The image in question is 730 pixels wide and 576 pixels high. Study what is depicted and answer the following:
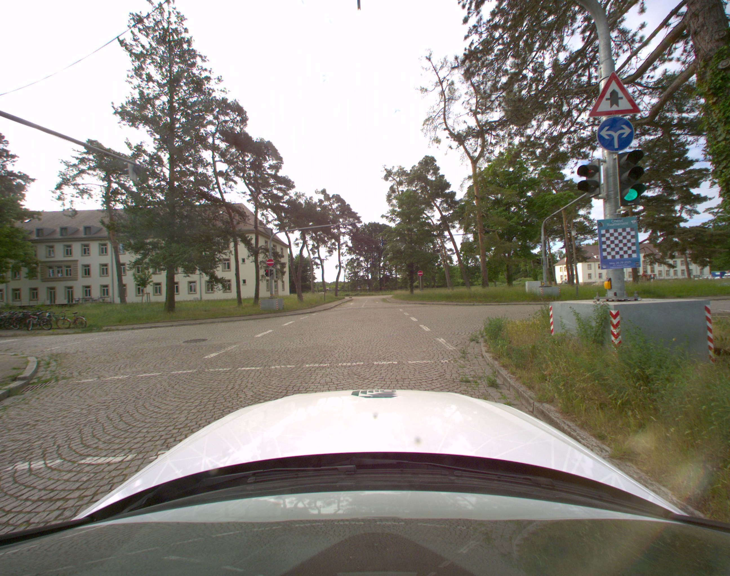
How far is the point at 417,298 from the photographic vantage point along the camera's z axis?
30.5 meters

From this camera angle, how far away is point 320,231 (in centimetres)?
2596

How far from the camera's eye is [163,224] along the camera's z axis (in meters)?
18.2

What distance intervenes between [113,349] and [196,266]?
10.4 m

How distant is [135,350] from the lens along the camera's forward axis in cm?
845

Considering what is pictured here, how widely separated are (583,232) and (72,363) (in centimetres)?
7923

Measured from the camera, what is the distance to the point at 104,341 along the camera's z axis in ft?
35.2

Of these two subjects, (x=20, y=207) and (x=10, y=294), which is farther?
(x=10, y=294)

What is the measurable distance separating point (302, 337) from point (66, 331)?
1517 cm

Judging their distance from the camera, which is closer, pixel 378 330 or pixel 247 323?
pixel 378 330

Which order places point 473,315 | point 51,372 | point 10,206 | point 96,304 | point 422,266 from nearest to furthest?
point 51,372, point 473,315, point 10,206, point 422,266, point 96,304

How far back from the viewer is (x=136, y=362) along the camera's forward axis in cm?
693

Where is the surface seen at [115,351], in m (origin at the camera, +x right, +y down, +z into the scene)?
(-8.02, 2.03, 8.60)

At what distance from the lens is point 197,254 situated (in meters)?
17.4

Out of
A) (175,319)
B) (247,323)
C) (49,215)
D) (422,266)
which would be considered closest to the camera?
(247,323)

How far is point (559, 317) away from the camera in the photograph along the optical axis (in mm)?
5051

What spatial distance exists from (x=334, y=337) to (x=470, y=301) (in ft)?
60.9

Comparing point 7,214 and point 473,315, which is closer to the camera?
point 473,315

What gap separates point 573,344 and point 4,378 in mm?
11394

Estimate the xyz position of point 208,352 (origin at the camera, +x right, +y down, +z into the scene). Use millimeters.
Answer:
(-4447, 1802, 7528)

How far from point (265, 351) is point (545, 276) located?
2261 centimetres

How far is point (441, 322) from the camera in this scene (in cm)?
1164

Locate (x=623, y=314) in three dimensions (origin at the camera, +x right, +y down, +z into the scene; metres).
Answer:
(3.72, 0.40, 4.02)
